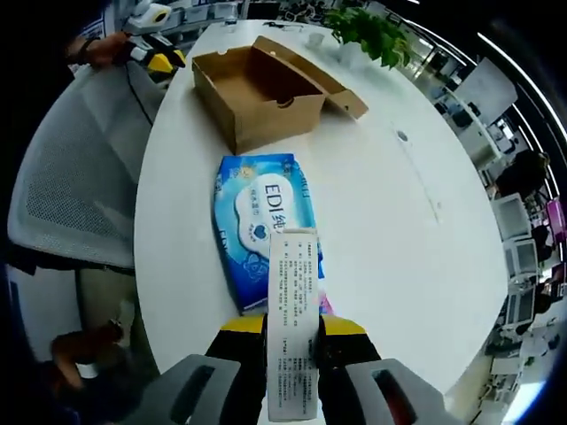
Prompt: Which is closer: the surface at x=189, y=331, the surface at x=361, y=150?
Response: surface at x=189, y=331

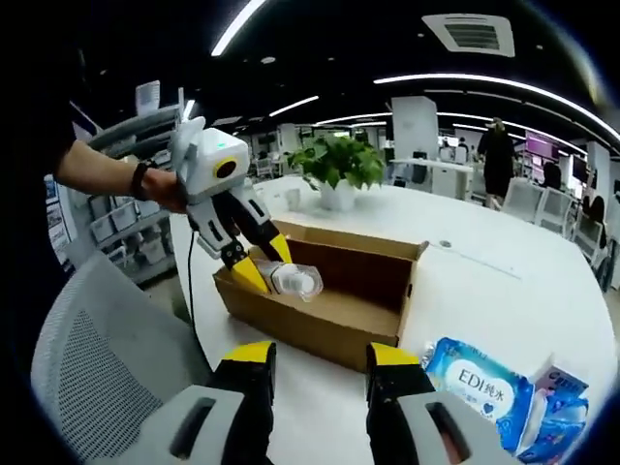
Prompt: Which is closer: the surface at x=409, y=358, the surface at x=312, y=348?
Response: surface at x=409, y=358

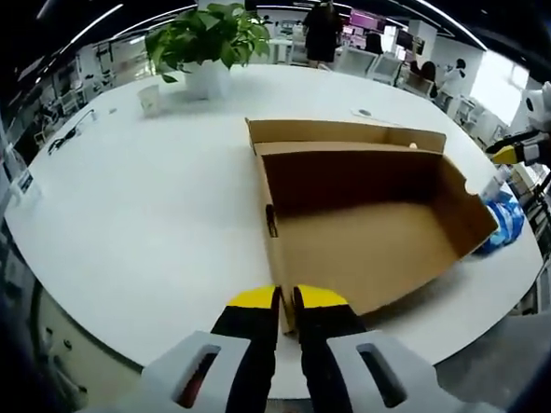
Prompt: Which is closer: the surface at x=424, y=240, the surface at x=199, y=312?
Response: surface at x=199, y=312

